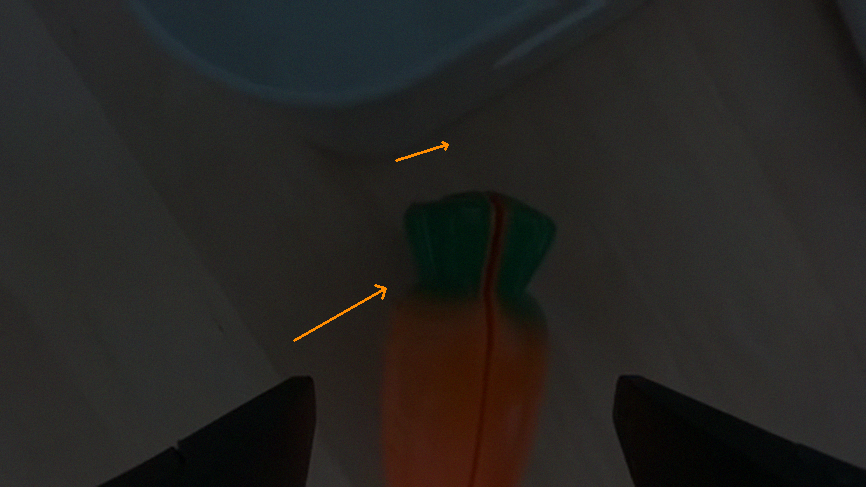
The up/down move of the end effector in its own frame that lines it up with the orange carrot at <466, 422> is 0.5 cm down.
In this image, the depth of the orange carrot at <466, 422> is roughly 11.4 cm.
